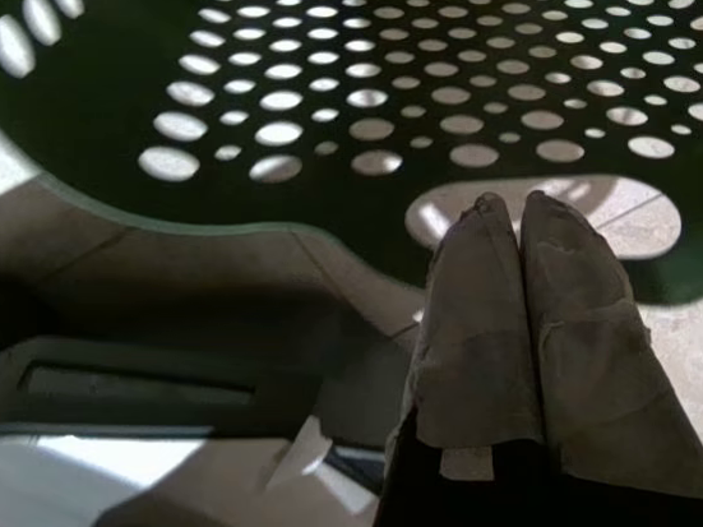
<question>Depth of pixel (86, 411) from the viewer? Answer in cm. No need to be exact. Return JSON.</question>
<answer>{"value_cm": 46}</answer>
